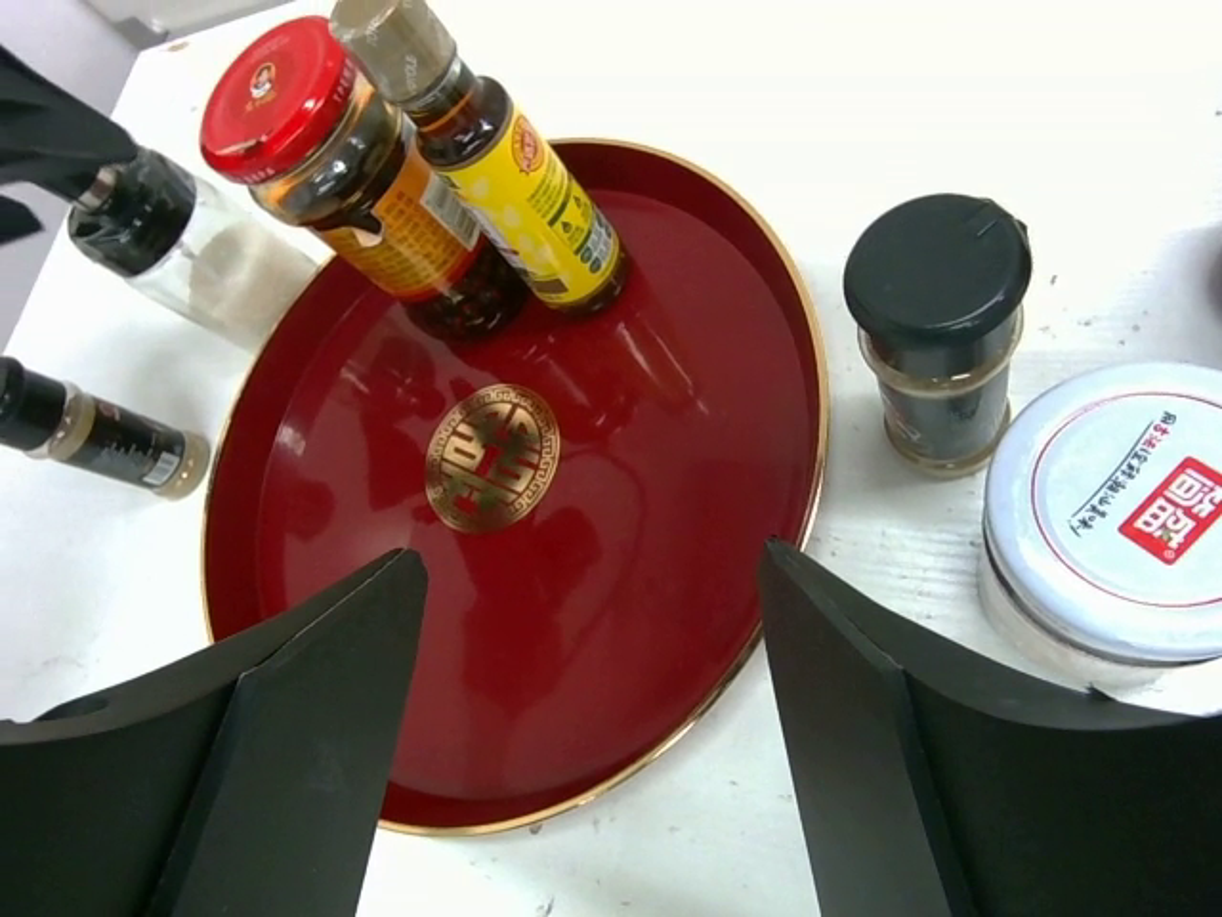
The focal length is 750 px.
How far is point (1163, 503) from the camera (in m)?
0.147
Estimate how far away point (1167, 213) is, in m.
0.254
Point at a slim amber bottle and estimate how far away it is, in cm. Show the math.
Position in the image: (482, 144)
Opposite edges: (444, 177), (520, 115)
Apparent size = sqrt((520 - 444)^2 + (177 - 115)^2) = 98 px
Actual size ≈ 3.3 cm
Depth = focal length * actual size / apparent size = 750 * 3.3 / 98 = 25.3 cm
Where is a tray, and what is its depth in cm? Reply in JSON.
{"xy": [652, 430], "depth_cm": 30.5}
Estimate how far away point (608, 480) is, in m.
0.306
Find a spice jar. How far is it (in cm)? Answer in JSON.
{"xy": [940, 268], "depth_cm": 17.2}
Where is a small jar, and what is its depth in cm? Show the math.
Position in the image: (58, 421)
Opposite edges: (81, 469), (108, 402)
Apparent size = sqrt((108 - 81)^2 + (469 - 402)^2) = 72 px
Actual size ≈ 3.6 cm
Depth = focal length * actual size / apparent size = 750 * 3.6 / 72 = 37.5 cm
